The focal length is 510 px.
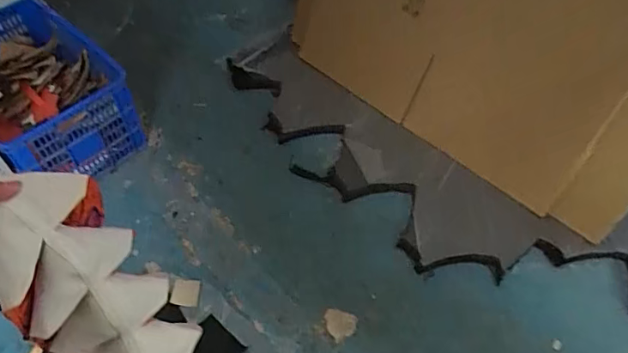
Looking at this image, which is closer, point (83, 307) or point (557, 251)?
point (83, 307)

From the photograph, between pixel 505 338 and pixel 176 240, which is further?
pixel 176 240

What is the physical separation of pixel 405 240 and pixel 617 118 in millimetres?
587

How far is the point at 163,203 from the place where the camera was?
4.935ft

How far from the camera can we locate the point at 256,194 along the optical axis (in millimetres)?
1560

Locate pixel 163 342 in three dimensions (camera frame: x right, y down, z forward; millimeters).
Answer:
(-184, 202, 601)

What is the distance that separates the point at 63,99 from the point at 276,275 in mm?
824

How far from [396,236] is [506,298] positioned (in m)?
0.32

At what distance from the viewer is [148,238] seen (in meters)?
1.40

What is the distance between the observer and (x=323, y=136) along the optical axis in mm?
1677

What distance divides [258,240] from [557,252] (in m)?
0.81

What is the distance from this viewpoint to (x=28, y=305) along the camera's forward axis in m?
0.48

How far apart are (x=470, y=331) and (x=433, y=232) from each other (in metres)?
0.28

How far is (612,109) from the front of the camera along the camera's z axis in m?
1.29

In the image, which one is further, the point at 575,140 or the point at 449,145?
the point at 449,145

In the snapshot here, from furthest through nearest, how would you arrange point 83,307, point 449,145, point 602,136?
point 449,145 > point 602,136 > point 83,307

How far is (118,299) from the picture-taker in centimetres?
55.2

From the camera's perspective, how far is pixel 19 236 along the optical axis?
1.471 ft

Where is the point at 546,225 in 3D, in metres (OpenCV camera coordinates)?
(0.642, 0.137, 1.461)

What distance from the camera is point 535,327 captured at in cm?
130.3

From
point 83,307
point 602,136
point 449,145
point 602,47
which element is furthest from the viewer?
point 449,145

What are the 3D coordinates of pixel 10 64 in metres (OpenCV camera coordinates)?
(-0.925, -0.340, 1.501)

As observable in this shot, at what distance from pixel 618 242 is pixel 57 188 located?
4.633 ft
